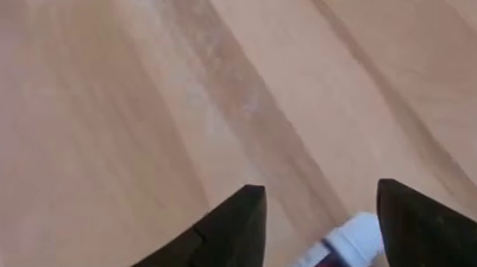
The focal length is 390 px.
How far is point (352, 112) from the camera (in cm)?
16.6
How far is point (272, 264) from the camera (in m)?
0.15
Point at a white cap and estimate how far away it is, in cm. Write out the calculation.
Position in the image: (353, 239)
Edges: (346, 223), (375, 256)
Size in pixels = √((375 − 346)² + (256 − 223)²) = 44 px
Physical size ≈ 1.5 cm
Distance from the camera = focal length × physical size / size in pixels = 390 × 1.5 / 44 = 13.3 cm
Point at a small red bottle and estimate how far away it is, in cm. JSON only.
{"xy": [336, 261], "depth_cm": 13.0}
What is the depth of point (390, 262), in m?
0.10
